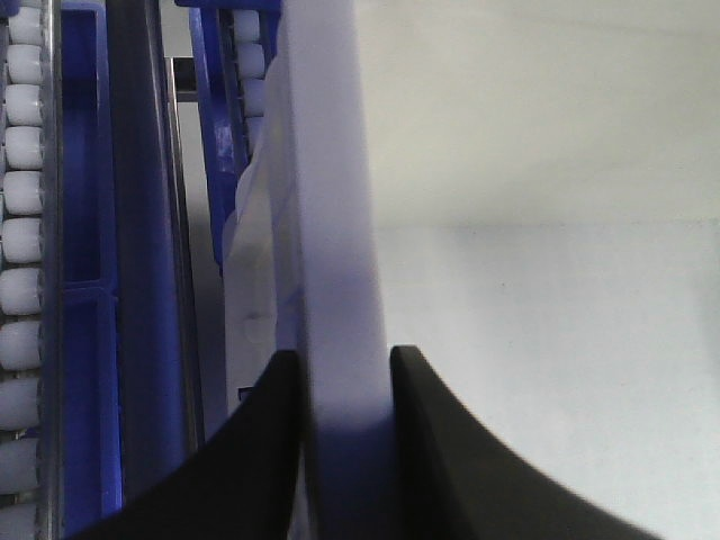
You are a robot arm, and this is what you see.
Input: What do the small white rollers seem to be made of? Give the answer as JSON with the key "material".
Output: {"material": "plastic"}
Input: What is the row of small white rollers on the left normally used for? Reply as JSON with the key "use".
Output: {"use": "letting items roll or slide along easily"}
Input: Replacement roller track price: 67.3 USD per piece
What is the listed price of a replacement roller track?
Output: 67.3 USD per piece
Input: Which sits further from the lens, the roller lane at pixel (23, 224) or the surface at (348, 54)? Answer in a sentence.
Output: Of the surface at (348, 54) and the roller lane at pixel (23, 224), the one with the larger depth is the roller lane at pixel (23, 224).
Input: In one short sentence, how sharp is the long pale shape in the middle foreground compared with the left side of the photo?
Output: It is blurry and out of focus, while the left side is sharper.
